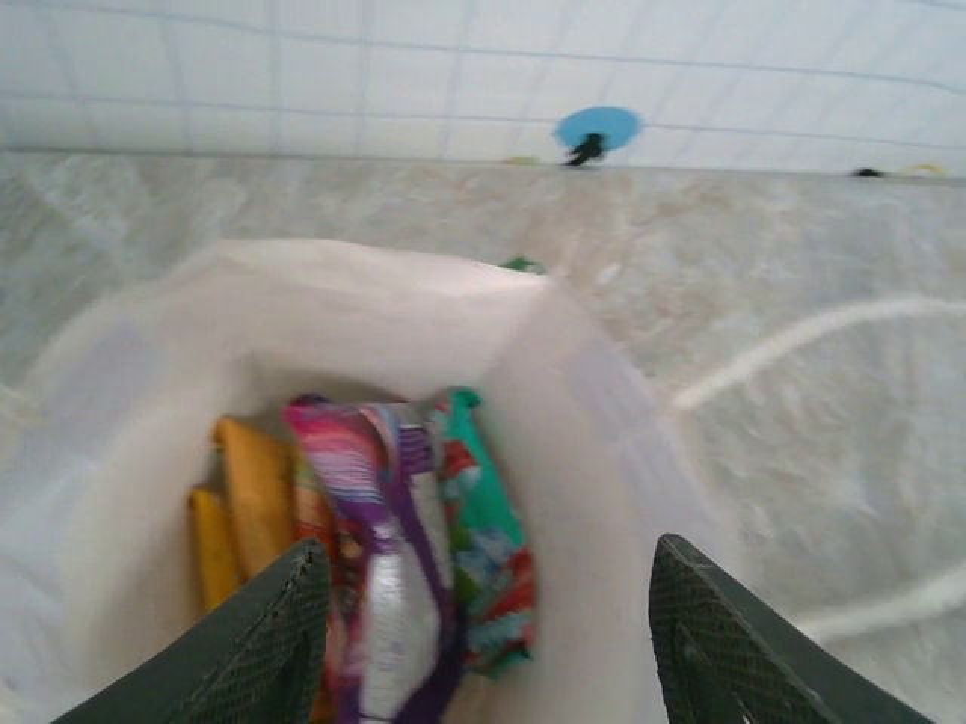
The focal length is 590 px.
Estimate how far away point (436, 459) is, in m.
0.332
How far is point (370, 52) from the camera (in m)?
0.467
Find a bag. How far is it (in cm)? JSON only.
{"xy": [598, 453], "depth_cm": 24.2}
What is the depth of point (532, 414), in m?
0.281
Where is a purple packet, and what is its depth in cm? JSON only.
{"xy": [379, 572], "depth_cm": 23.0}
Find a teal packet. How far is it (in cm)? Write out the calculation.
Location: (483, 528)
Endpoints: (465, 387), (508, 665)
Size in the image = sqrt((508 - 465)**2 + (665 - 387)**2) = 281 px
Physical size ~ 14.3 cm
Depth = focal length * physical size / size in the image = 590 * 14.3 / 281 = 30.0 cm
